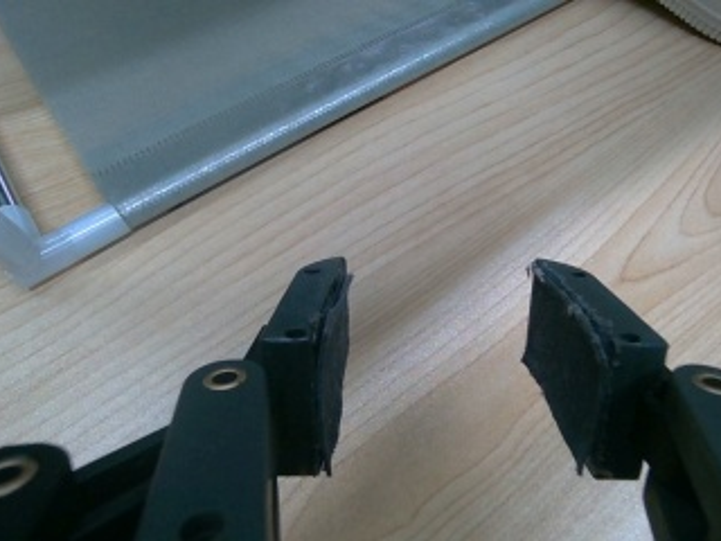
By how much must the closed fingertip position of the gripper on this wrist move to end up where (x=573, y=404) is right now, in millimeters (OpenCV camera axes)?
(19, 15, -32)

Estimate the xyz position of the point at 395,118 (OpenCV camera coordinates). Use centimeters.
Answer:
(1.4, -5.9, 18.9)

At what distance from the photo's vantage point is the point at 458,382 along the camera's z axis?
5.48 inches

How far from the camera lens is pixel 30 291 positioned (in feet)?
0.517

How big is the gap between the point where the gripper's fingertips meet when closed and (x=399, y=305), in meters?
0.039

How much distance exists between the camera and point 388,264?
6.23 inches

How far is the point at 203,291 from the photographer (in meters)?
0.156

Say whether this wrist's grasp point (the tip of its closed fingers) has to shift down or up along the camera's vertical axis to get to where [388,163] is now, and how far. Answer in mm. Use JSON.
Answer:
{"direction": "up", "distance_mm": 47}

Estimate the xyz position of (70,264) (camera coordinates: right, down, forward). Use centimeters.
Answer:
(-9.2, -0.2, 16.1)

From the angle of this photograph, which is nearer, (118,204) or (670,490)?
(670,490)

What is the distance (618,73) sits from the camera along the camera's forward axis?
200 mm

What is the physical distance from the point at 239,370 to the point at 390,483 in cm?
7.2

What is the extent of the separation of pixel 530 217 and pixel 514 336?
45 millimetres

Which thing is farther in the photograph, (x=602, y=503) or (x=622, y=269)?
(x=622, y=269)

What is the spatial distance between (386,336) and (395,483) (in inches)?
1.60

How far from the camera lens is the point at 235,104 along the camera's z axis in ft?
0.632

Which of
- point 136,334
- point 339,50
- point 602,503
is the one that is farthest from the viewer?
point 339,50

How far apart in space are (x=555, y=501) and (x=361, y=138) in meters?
0.135

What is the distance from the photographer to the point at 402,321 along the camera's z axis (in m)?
0.149

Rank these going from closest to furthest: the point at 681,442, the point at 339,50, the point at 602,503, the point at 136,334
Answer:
1. the point at 681,442
2. the point at 602,503
3. the point at 136,334
4. the point at 339,50

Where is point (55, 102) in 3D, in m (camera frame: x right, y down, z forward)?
(-0.118, -0.065, 0.197)

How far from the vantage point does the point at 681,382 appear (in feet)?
0.208

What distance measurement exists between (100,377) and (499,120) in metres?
0.162

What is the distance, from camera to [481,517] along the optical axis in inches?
4.81

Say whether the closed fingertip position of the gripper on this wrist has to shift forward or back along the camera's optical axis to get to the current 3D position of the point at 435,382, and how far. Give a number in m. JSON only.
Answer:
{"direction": "forward", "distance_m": 0.027}

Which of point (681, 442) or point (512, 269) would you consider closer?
point (681, 442)

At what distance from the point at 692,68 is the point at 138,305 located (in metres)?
0.237
